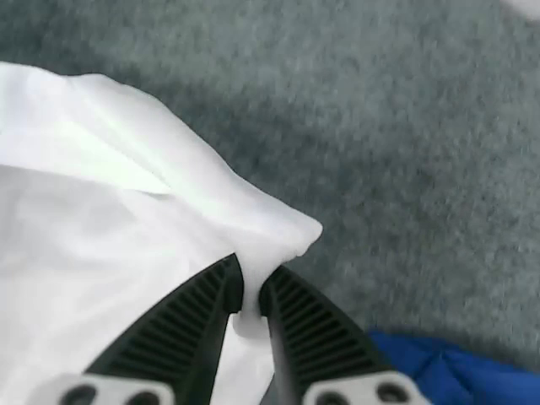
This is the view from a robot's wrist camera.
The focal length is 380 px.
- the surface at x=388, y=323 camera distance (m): 0.268
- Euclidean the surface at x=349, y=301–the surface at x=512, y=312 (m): 0.128
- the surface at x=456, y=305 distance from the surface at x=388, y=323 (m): 0.054
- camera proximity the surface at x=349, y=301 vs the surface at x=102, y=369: surface at x=102, y=369
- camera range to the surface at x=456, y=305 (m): 0.277
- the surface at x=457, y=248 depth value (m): 0.276
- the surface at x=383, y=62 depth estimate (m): 0.265
